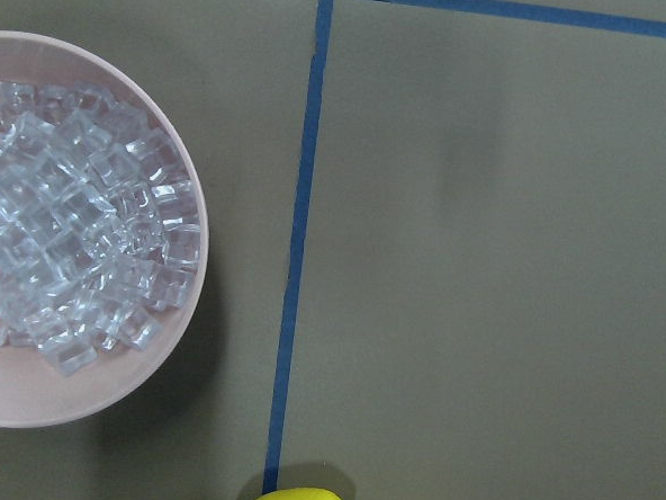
What's the z-distance of point (488, 350) from the camera? Use centimetres. Roughly is fine. Spell it out. Thirty-seven centimetres
Is point (183, 21) less than 70 centimetres from the camera? Yes
how far point (11, 313) from point (410, 273)
Use centimetres. Roughly is fine. Spell it out. Twenty-six centimetres
Range to point (106, 323)? Use centimetres. Roughly is fine. Spell it out. Thirty-one centimetres
Camera-to-point (135, 69) range? Use centimetres. Roughly is fine. Spell it out. Thirty-five centimetres
Out of point (51, 47) and point (11, 313), which is closer in? Point (51, 47)
